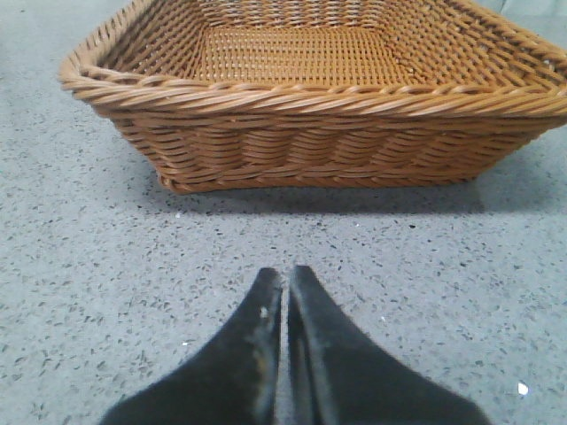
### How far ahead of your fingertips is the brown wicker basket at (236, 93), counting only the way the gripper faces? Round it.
7cm in the pointing direction.

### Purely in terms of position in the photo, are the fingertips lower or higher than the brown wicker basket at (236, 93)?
The fingertips are lower in the photo.

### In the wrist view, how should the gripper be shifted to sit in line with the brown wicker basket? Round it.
Go 2cm left and 5cm up.

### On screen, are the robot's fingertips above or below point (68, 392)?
The robot's fingertips appear above point (68, 392) in the 2D image.

